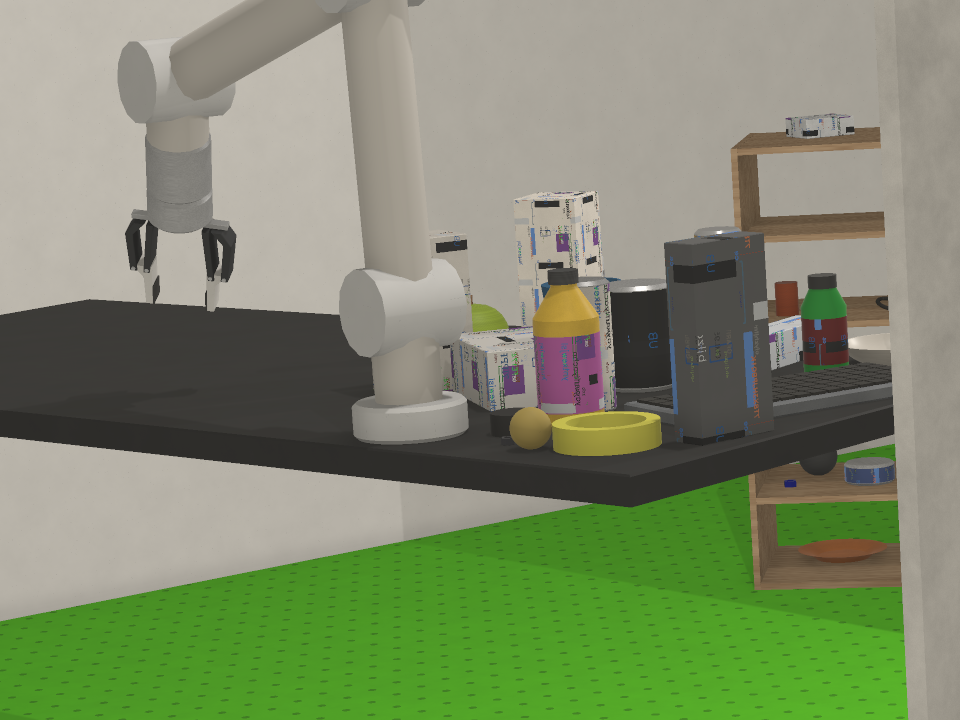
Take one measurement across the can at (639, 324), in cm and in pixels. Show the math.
Physical size ~ 11.5 cm
Opposite edges: (637, 279), (644, 391)
Apparent size = sqrt((644 - 637)**2 + (391 - 279)**2) = 112 px
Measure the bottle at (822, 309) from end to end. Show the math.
Physical size ~ 9.8 cm
Opposite edges: (821, 273), (826, 368)
Apparent size = sqrt((826 - 821)**2 + (368 - 273)**2) = 95 px
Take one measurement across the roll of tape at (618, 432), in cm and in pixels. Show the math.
Physical size ~ 9.9 cm
Opposite edges: (553, 436), (660, 430)
Apparent size = sqrt((660 - 553)**2 + (436 - 430)**2) = 107 px
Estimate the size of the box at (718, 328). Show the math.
Physical size ~ 19.2 cm
Opposite edges: (713, 235), (725, 440)
Apparent size = sqrt((725 - 713)**2 + (440 - 235)**2) = 205 px
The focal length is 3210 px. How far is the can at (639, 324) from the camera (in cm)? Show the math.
Depth = focal length * physical size / apparent size = 3210 * 11.5 / 112 = 329.6 cm
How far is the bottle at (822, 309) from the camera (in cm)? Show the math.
Depth = focal length * physical size / apparent size = 3210 * 9.8 / 95 = 331.1 cm
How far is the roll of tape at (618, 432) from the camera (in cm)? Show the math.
Depth = focal length * physical size / apparent size = 3210 * 9.9 / 107 = 297.0 cm
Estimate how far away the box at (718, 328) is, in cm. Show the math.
Depth = focal length * physical size / apparent size = 3210 * 19.2 / 205 = 300.6 cm
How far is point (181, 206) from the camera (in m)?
3.39
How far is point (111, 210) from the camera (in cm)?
558.1
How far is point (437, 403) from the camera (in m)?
3.10
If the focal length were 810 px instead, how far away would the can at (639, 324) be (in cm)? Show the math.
Depth = focal length * physical size / apparent size = 810 * 11.5 / 112 = 83.2 cm
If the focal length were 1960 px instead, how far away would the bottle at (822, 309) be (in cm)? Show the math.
Depth = focal length * physical size / apparent size = 1960 * 9.8 / 95 = 202.2 cm
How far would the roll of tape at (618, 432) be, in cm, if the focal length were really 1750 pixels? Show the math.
Depth = focal length * physical size / apparent size = 1750 * 9.9 / 107 = 161.9 cm
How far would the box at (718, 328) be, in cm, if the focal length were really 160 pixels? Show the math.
Depth = focal length * physical size / apparent size = 160 * 19.2 / 205 = 15.0 cm
